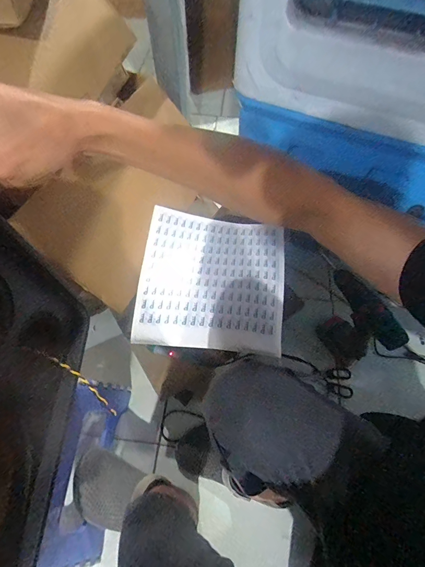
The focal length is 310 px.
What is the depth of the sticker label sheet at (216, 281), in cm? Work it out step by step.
Opposite edges: (139, 275), (284, 288)
Real span ≈ 26.9 cm
Apparent span = √((284 - 139)² + (288 - 275)²) = 146 px
Depth = focal length · real span / apparent span = 310 · 26.9 / 146 = 57.1 cm
